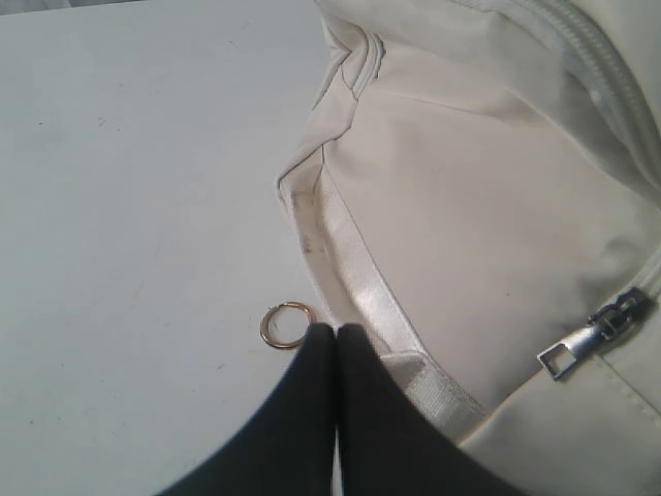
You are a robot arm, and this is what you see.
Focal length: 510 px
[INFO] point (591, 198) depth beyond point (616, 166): 41mm.
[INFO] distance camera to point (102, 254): 330mm.
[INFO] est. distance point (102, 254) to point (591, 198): 283mm.
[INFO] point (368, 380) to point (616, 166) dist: 90mm.
